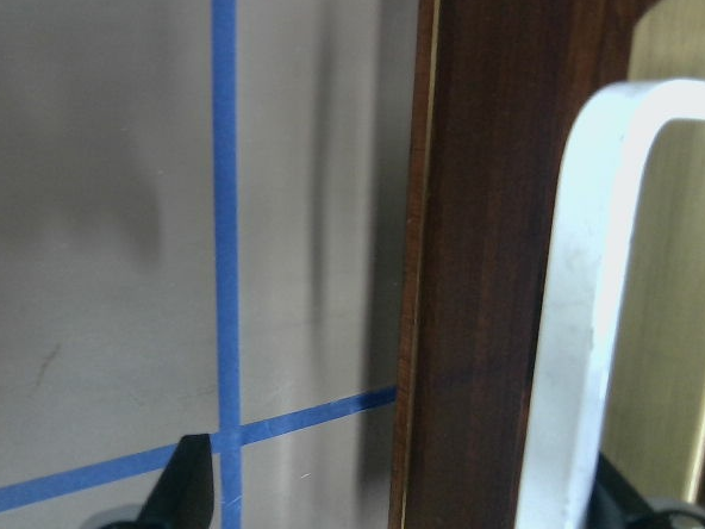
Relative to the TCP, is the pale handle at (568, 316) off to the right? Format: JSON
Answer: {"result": true}
